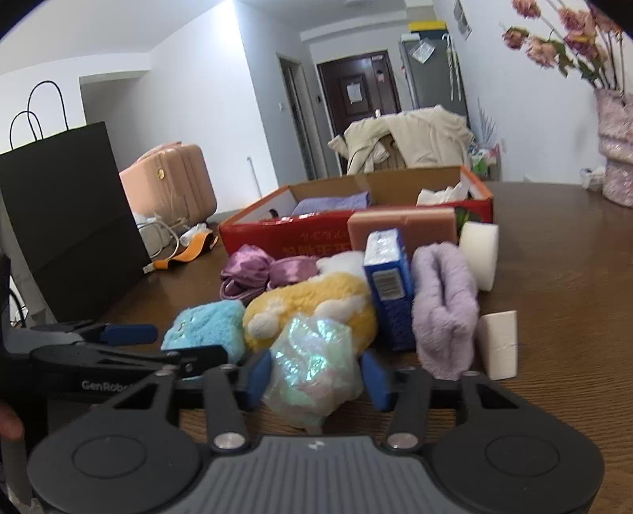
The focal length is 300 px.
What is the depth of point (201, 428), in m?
0.17
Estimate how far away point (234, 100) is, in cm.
247.0
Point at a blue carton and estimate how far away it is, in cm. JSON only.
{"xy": [387, 270], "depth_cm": 17.6}
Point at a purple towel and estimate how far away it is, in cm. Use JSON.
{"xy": [306, 206], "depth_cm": 49.3}
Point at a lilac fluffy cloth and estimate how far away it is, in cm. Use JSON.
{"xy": [445, 304], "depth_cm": 16.6}
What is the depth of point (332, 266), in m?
0.24
